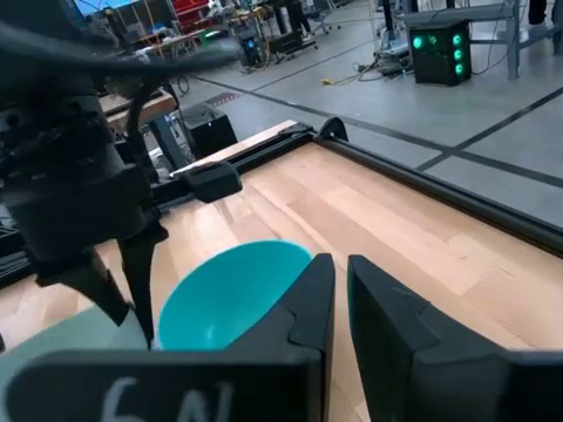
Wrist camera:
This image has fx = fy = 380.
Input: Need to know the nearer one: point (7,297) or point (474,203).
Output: point (474,203)
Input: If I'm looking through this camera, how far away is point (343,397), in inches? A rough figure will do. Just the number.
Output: 11
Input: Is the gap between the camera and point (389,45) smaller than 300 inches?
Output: yep
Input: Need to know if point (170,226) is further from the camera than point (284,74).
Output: nope
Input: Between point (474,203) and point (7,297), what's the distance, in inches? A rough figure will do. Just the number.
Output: 27
